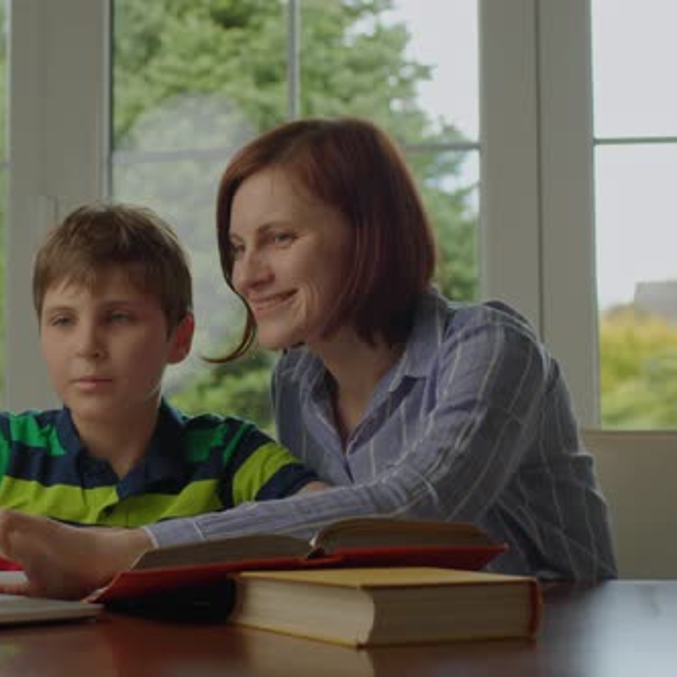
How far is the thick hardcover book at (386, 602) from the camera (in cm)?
102.1
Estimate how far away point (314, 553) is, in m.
1.165
